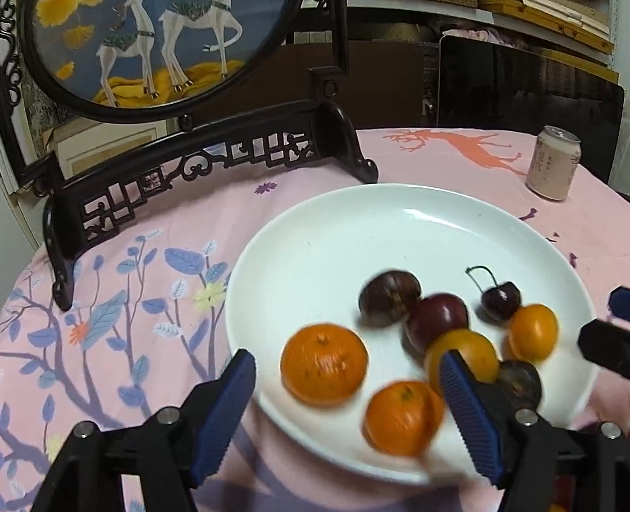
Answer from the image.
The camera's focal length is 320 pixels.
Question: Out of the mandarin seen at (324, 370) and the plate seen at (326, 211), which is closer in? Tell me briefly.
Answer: the mandarin

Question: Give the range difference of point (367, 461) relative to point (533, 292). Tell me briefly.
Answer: Estimated -3.7 in.

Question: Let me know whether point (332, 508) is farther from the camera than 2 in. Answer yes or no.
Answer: yes

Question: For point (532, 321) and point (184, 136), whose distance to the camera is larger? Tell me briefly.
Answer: Point (184, 136), by depth.

